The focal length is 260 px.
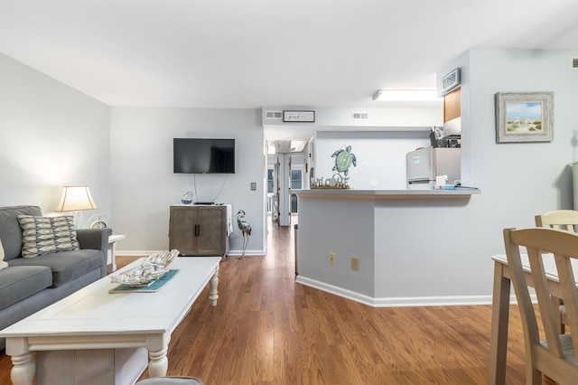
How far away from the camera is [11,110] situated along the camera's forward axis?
2689mm

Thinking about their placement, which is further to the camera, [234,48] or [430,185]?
[430,185]

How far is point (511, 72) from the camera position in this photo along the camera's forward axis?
257 centimetres

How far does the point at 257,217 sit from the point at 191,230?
3.64 feet

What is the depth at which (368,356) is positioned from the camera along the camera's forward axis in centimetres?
167

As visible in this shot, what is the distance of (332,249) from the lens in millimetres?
2717

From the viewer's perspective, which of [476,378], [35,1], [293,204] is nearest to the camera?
[476,378]

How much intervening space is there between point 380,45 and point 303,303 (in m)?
2.58

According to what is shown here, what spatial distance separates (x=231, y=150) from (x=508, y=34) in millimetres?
3638

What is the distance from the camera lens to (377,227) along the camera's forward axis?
2406mm

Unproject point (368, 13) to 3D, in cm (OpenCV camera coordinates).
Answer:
(62, -140, 200)

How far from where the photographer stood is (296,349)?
5.72 feet

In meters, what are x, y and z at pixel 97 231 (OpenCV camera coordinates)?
(-2.07, 0.43, 2.78)

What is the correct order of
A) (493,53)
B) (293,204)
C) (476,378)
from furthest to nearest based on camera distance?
(293,204), (493,53), (476,378)

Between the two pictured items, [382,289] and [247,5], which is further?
[382,289]

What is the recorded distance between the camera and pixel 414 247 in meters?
2.45

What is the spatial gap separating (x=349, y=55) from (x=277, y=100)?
5.09 ft

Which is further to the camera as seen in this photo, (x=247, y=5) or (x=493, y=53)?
(x=493, y=53)

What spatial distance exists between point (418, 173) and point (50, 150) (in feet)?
16.9

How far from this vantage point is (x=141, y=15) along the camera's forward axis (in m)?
2.03

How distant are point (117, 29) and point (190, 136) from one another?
2.27 metres

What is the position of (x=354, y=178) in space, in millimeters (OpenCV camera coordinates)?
(1229, -263, 4812)

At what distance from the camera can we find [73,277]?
225 cm
